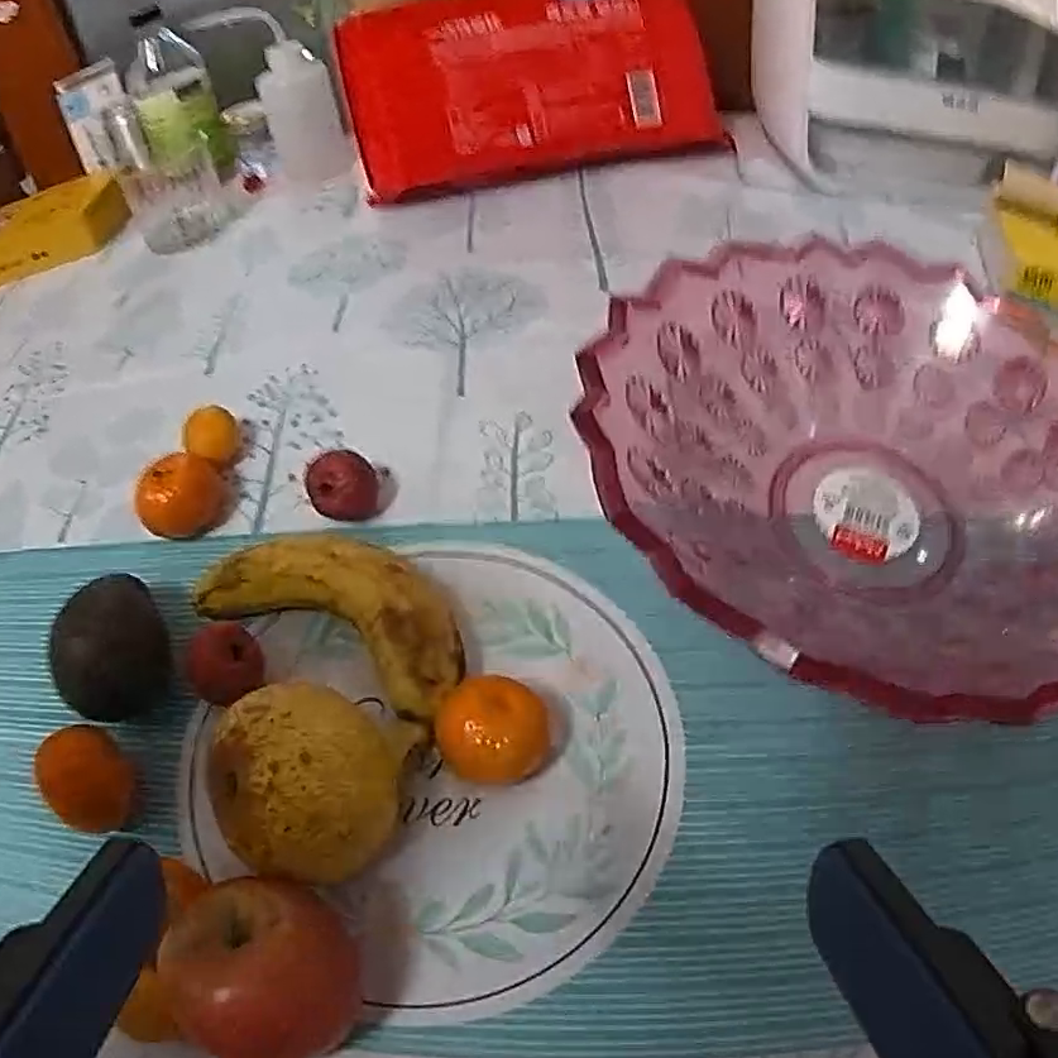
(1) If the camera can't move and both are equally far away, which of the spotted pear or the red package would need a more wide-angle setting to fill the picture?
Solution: The red package
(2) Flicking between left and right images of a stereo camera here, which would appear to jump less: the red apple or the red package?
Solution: The red package
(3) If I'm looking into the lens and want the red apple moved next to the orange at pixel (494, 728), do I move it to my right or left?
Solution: Left
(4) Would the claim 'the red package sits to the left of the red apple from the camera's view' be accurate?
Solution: No
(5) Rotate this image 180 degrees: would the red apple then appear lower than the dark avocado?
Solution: No
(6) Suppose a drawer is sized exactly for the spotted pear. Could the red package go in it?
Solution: No
